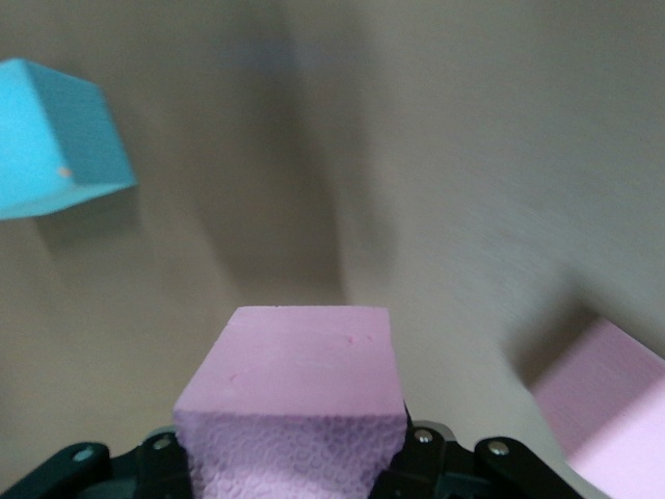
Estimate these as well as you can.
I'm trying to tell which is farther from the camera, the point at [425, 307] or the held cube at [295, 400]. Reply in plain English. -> I think the point at [425, 307].
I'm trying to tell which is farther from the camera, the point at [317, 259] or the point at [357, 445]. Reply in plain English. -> I think the point at [317, 259].
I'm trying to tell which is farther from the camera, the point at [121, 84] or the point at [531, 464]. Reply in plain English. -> I think the point at [121, 84].
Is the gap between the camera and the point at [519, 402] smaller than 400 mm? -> Yes.
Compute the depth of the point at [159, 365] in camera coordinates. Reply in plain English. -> Somewhere near 266 mm.
